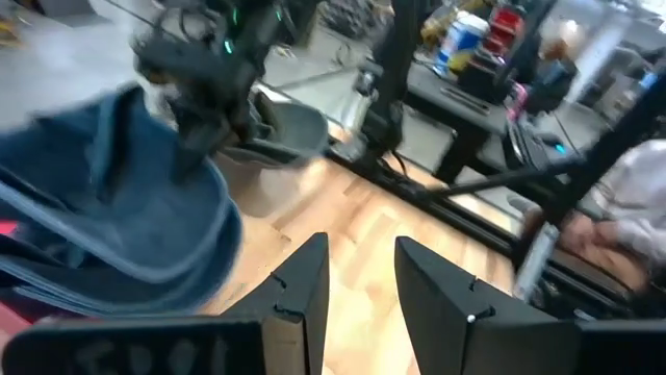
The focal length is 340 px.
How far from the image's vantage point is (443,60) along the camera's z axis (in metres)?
1.20

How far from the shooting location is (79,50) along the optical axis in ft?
8.59

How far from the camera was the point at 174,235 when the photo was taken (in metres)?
0.32

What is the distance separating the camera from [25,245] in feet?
0.93

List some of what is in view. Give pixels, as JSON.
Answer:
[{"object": "blue hat", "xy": [114, 220]}]

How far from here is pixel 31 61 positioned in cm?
228.9

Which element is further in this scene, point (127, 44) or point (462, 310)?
point (127, 44)

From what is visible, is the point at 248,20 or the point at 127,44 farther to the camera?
the point at 127,44

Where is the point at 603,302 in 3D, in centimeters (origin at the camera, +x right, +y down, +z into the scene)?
(49.8, 20.9, 62.1)

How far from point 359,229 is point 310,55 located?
411.8 cm

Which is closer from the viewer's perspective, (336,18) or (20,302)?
(20,302)

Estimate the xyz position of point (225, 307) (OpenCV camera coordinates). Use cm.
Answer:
(-12.8, 13.6, 38.9)

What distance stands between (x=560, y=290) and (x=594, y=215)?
34.24 inches

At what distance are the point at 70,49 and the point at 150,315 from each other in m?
3.24

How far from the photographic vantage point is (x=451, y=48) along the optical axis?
1.17 m

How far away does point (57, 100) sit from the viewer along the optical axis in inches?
81.00

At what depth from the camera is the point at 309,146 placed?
0.52 m

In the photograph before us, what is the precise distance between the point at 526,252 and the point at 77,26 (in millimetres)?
3824
